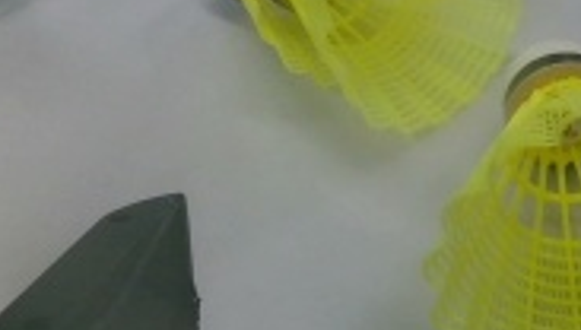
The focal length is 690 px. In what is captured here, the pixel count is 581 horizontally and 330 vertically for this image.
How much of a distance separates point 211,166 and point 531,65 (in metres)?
0.090

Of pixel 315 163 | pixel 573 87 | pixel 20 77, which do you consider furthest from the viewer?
pixel 20 77

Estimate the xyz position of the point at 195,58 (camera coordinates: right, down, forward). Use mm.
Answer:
(-30, -34, 230)

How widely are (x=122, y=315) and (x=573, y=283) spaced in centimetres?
10.0

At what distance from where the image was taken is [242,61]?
222 mm

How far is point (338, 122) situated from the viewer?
7.61 inches

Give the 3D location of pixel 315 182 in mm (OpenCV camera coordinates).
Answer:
(7, 5, 181)

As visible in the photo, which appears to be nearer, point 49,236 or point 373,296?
point 373,296

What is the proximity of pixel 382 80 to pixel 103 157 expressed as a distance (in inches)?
3.31

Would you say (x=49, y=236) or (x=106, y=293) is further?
(x=49, y=236)

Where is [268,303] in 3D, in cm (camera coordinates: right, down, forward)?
(-0.5, 3.2, 16.0)

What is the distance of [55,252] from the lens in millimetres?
188

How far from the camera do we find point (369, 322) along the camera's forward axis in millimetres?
150

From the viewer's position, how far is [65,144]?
217 millimetres

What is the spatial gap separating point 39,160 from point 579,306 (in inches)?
6.22

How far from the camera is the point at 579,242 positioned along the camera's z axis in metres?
0.143

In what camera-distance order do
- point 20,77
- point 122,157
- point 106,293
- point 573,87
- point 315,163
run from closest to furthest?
point 106,293 < point 573,87 < point 315,163 < point 122,157 < point 20,77

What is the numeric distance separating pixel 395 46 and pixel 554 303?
0.300 ft

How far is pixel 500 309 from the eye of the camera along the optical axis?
0.135 metres

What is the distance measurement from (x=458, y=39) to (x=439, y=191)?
0.166ft

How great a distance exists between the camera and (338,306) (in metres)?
0.154

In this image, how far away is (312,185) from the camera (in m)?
0.180

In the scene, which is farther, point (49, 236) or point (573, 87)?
point (49, 236)
